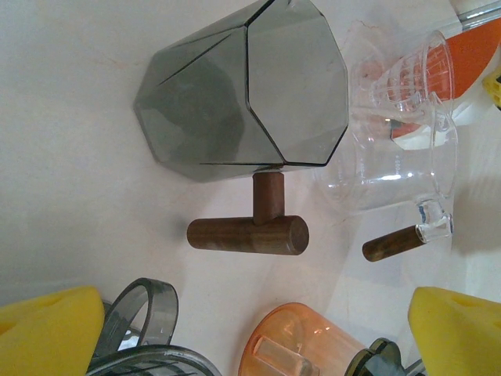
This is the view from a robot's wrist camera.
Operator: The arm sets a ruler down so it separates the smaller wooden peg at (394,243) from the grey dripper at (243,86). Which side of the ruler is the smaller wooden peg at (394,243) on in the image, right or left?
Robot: right
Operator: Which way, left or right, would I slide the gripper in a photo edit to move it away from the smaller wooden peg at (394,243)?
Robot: left
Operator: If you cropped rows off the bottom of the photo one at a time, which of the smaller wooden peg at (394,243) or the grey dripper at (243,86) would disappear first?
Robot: the smaller wooden peg
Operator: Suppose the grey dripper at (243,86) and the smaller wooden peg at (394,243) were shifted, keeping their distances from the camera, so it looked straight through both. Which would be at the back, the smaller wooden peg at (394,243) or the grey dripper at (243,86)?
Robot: the smaller wooden peg
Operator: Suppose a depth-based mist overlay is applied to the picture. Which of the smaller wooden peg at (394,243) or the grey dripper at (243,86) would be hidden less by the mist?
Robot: the grey dripper
